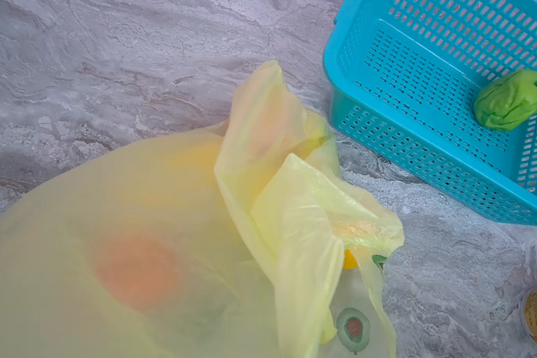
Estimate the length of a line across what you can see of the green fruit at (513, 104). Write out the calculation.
Physical size ≈ 6.5 cm
Edge pixels: (497, 79), (524, 120)
Apparent size = sqrt((524 - 497)^2 + (120 - 79)^2) = 49 px
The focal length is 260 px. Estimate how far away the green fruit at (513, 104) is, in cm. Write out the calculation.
Depth = focal length * physical size / apparent size = 260 * 6.5 / 49 = 34.5 cm
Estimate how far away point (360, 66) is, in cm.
37.0
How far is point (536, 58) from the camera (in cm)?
35.8
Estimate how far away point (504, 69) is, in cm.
38.2
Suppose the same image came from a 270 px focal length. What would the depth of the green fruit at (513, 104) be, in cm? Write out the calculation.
Depth = focal length * physical size / apparent size = 270 * 6.5 / 49 = 35.8 cm
